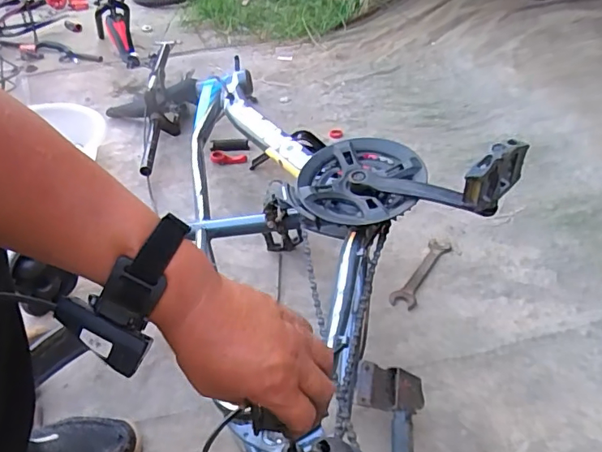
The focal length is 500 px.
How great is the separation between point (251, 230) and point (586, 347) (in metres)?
0.520

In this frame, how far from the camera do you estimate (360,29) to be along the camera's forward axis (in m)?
1.734

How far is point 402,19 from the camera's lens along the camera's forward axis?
5.519ft

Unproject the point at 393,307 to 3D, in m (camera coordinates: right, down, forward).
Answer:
(0.148, 0.136, 0.879)

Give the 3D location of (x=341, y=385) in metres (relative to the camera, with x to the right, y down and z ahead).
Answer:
(0.043, 0.184, 0.600)

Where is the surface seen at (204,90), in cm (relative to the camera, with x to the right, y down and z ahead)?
(-21.9, -30.5, 109.3)

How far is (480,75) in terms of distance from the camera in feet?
4.555

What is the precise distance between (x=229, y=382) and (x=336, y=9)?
1.728 m

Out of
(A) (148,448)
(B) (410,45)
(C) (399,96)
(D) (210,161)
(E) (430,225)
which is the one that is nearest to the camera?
(A) (148,448)

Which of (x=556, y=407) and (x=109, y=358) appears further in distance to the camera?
(x=556, y=407)

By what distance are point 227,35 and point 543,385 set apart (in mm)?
1565

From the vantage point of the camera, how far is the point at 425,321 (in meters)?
0.859

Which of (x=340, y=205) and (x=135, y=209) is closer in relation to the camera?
(x=135, y=209)

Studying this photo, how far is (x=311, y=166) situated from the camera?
77.9 cm

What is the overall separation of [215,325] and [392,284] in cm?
61.8

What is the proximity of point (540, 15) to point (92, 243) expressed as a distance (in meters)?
1.562

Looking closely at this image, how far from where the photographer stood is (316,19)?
186.5 centimetres

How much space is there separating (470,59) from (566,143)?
1.405 ft

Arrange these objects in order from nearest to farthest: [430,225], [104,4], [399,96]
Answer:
[430,225], [399,96], [104,4]

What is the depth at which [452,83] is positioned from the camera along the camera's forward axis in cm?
136.7

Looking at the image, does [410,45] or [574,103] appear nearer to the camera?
[574,103]

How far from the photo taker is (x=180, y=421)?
0.700 meters

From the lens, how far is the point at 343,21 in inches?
71.69
